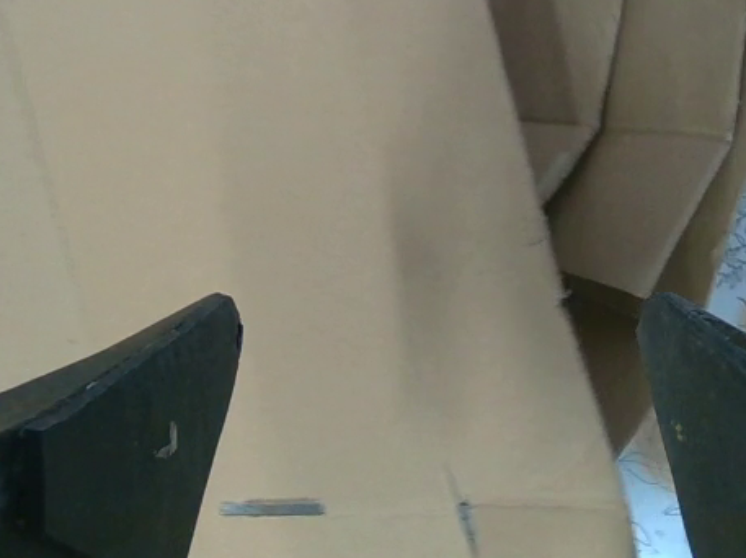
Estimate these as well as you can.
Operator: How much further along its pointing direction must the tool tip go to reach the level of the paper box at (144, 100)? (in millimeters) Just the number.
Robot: 135
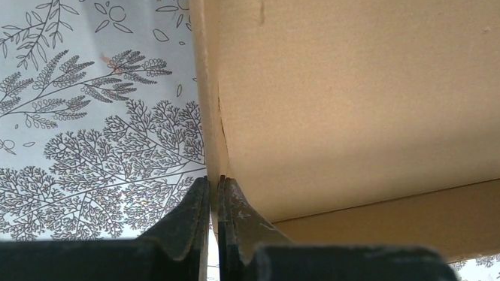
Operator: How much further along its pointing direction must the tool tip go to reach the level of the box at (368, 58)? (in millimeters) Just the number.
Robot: 76
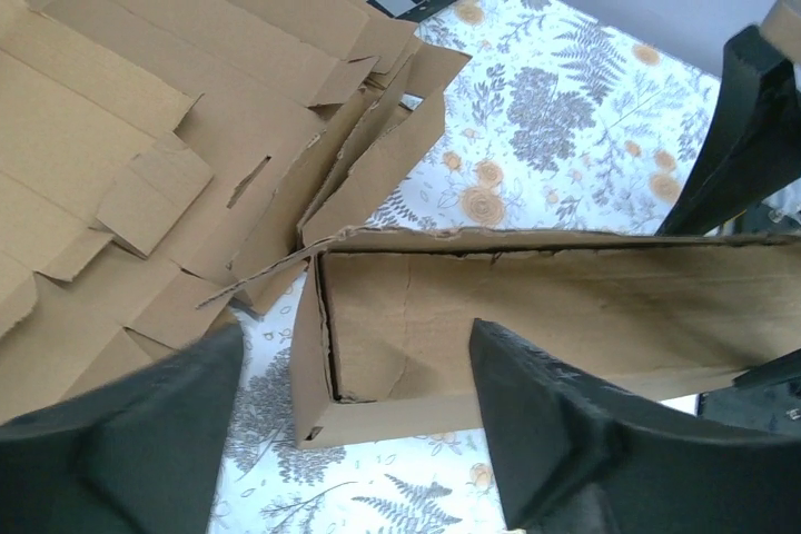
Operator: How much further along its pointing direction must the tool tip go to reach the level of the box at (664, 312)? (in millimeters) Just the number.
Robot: 38
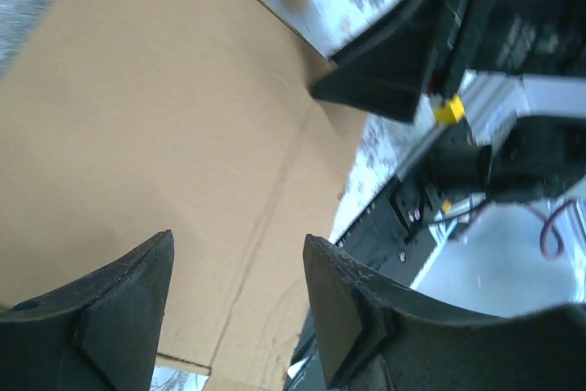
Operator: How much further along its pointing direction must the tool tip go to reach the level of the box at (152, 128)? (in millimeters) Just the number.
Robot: 94
